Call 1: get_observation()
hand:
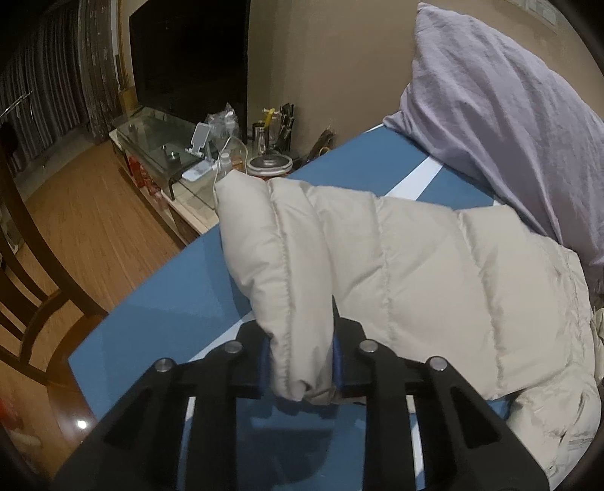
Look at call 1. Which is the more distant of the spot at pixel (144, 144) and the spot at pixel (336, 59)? The spot at pixel (144, 144)
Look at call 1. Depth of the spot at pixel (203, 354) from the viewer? 12.0 cm
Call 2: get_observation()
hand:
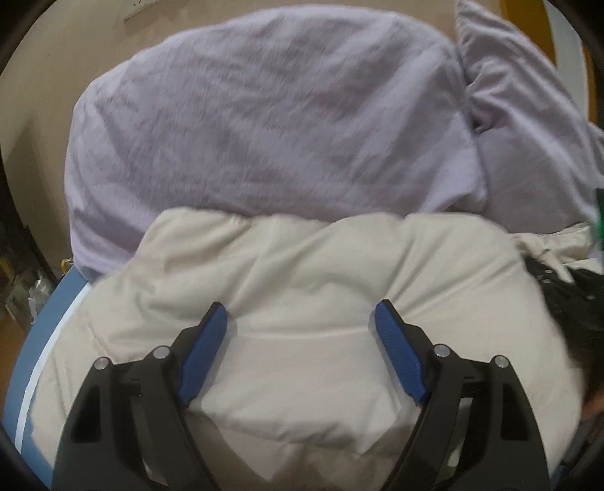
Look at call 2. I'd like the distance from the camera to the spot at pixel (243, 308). 12.4 cm
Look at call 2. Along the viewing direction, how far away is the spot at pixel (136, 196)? 19.4 cm
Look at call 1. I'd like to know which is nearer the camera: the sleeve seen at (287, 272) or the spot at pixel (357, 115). The sleeve seen at (287, 272)
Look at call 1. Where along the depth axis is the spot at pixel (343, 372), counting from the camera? 6.9 cm
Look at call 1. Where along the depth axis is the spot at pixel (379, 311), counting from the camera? 12.9 cm
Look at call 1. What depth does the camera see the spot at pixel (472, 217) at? 18.2 cm
